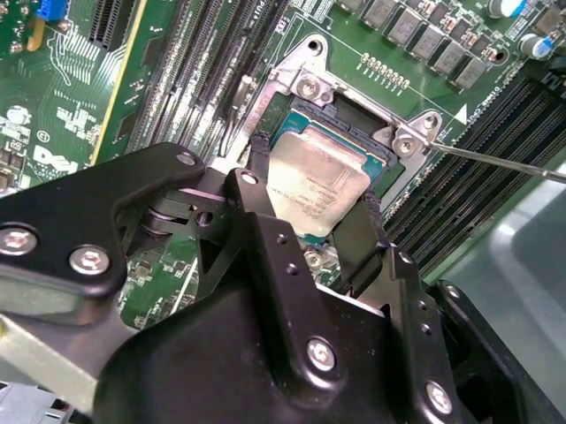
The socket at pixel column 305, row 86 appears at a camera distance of 131 millimeters.
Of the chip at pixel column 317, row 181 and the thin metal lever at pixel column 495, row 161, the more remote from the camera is the chip.
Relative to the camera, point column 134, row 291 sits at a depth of 198 millimeters.
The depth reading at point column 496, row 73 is 133 millimeters.
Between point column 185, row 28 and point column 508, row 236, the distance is 166 millimeters.
